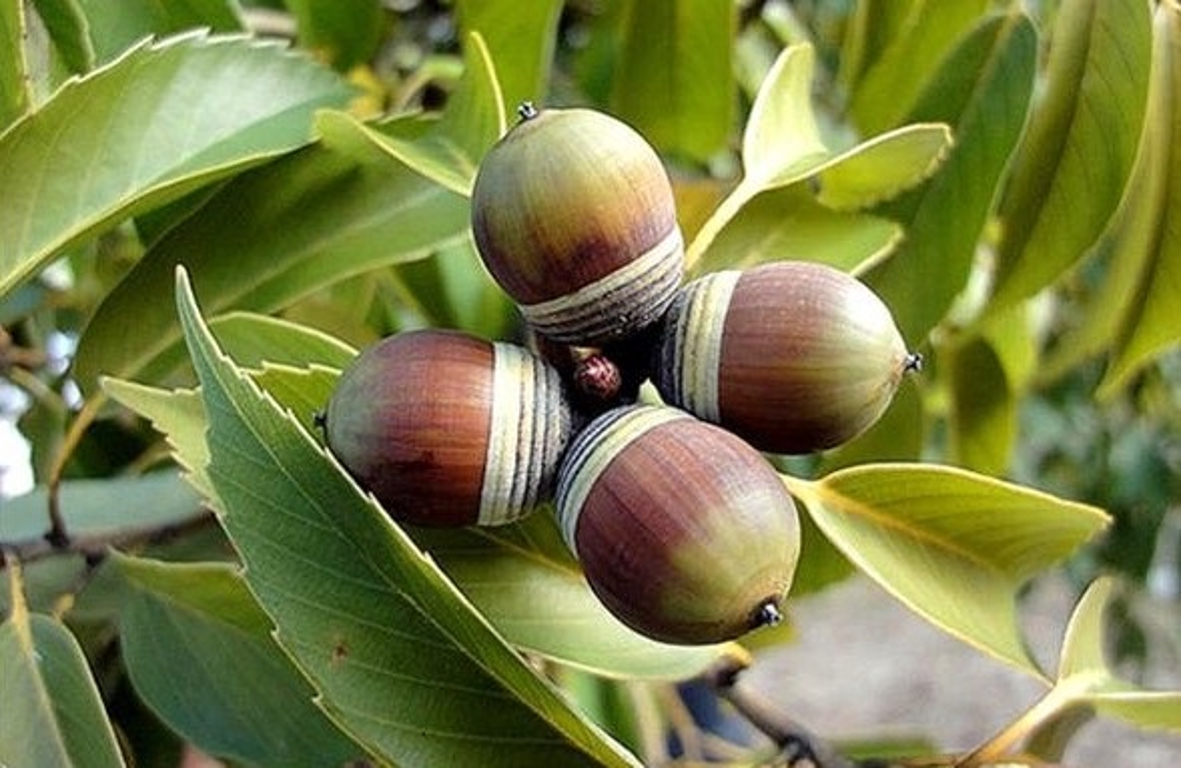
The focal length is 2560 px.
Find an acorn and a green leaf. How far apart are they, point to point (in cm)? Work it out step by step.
Acorn: pixel (782, 355), depth: about 17.9 cm
Green leaf: pixel (267, 251), depth: about 22.5 cm
Gap across the image: about 4.3 cm
Depth gap = 22.5 - 17.9 = 4.6 cm
Total distance = sqrt(gap across the image^2 + depth gap^2) = sqrt(4.3^2 + 4.6^2) = 6.3 cm
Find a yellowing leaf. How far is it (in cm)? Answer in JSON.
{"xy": [949, 544], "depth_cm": 21.1}
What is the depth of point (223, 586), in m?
0.220
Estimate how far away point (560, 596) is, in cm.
20.1
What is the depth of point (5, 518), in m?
0.246
